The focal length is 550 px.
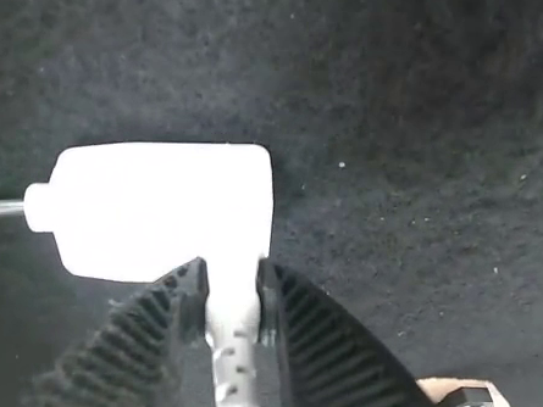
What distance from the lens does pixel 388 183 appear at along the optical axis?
0.462 feet

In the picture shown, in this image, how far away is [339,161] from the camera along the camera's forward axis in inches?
5.29

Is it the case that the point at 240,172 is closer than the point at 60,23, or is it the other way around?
the point at 60,23

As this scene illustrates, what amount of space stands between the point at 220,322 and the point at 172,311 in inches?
0.61

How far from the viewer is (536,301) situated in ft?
0.610

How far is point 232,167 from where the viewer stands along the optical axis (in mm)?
126

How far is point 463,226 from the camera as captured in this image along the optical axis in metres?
0.155

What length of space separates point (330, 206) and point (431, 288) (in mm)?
53

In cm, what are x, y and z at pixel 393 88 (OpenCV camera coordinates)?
(2.6, -2.5, 12.0)

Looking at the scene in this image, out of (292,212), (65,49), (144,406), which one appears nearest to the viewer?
(144,406)

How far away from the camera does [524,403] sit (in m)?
0.244

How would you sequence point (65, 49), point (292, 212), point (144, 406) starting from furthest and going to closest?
1. point (292, 212)
2. point (65, 49)
3. point (144, 406)

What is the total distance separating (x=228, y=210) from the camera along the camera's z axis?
12.6cm

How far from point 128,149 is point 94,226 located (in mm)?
20

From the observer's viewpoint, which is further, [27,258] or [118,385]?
[27,258]

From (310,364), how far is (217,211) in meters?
0.044

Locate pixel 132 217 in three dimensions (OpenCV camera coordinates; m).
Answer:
(-0.032, 0.003, 0.127)

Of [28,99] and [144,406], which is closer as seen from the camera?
[144,406]

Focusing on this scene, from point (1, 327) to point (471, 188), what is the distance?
5.74 inches

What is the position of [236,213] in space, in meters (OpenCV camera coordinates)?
(-0.008, 0.002, 0.126)

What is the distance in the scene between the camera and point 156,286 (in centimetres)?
11.6

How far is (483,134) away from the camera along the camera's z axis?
132mm

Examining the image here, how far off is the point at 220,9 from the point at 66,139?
46 millimetres
